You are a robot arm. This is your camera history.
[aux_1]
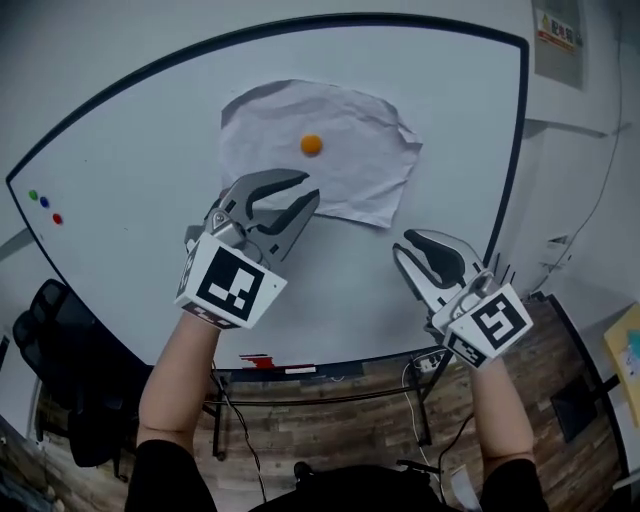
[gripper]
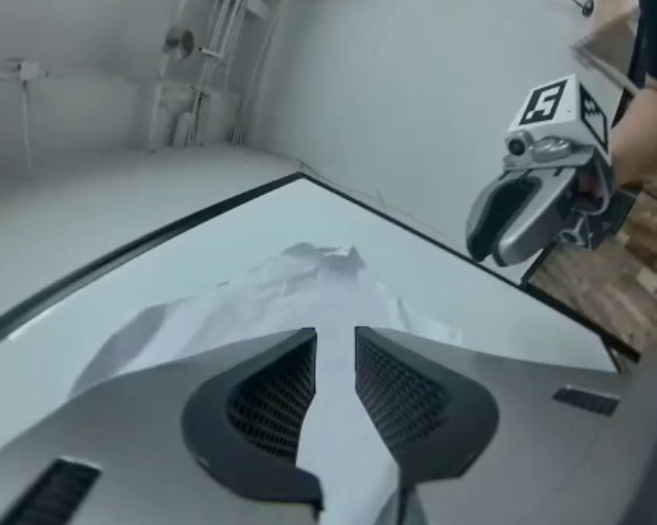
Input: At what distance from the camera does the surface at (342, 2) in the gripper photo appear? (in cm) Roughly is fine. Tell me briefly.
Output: Maybe 113 cm.
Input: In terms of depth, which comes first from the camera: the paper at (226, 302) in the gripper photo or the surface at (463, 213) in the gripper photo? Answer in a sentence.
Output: It looks like the paper at (226, 302) in the gripper photo is nearer.
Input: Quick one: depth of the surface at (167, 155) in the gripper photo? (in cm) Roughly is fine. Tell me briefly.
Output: Somewhere near 123 cm.
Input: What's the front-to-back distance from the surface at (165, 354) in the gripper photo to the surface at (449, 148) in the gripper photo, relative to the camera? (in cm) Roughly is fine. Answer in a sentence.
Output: My estimate is 133 cm.
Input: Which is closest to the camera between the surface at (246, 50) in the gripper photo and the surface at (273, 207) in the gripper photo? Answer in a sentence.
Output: That would be the surface at (273, 207) in the gripper photo.
